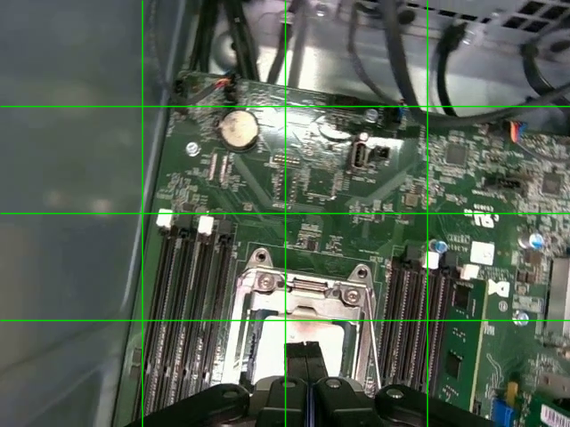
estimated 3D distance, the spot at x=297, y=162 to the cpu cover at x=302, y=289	0.07 metres
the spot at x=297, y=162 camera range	0.20 metres
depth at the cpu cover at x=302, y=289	0.19 metres
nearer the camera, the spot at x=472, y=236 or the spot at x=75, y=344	The spot at x=75, y=344
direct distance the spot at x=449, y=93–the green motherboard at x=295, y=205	0.12 metres
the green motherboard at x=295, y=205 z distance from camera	0.19 metres
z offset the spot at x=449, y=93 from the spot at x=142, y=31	0.06 metres
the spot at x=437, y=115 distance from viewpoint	0.20 metres
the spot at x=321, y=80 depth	0.21 metres
